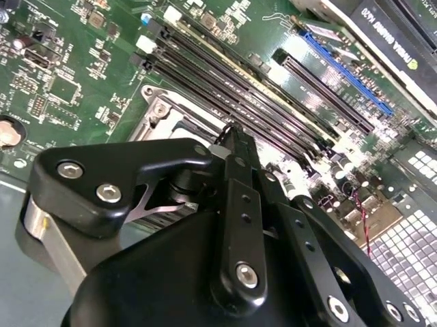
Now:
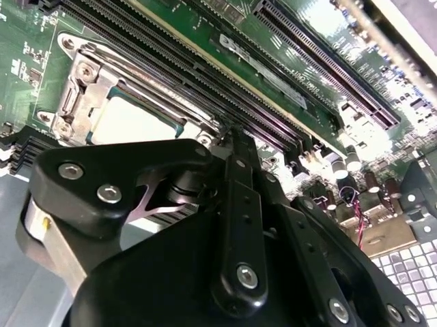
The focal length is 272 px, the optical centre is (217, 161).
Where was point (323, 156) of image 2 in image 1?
[329, 157]
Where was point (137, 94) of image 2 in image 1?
[194, 126]
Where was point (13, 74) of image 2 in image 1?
[96, 118]
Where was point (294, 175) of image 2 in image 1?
[310, 176]
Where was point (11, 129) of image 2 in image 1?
hidden
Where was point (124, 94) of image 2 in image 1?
[184, 126]
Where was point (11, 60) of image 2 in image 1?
[98, 107]
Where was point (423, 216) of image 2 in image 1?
[403, 197]
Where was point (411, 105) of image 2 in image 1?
[378, 119]
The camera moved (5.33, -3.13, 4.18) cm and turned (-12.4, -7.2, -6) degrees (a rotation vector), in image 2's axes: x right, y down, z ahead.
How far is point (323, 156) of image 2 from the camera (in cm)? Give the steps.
Match in image 1: (329, 157)
Lens distortion: small
With the camera's turn undone = (329, 157) rotated by (12.4, 7.2, 6) degrees = (378, 110)
Parallax in x = 378 - 323 = 55 px
Pixels from centre = 378 - 217 = 161 px
Depth = (focal length × move right - pixels from centre × move ahead) / parallax = (272 × 5.33 - 161 × 4.18) / 55 = (1449.76 - 672.98) / 55 = 776.78 / 55 = 14.1 cm
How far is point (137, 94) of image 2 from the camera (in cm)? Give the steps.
Match in image 1: (194, 126)
Lens distortion: small
With the camera's turn undone = (194, 126) rotated by (12.4, 7.2, 6) degrees = (235, 63)
Parallax in x = 235 - 137 = 98 px
Pixels from centre = 235 - 217 = 18 px
Depth = (focal length × move right - pixels from centre × move ahead) / parallax = (272 × 5.33 - 18 × 4.18) / 98 = (1449.76 - 75.24) / 98 = 1374.52 / 98 = 14.0 cm
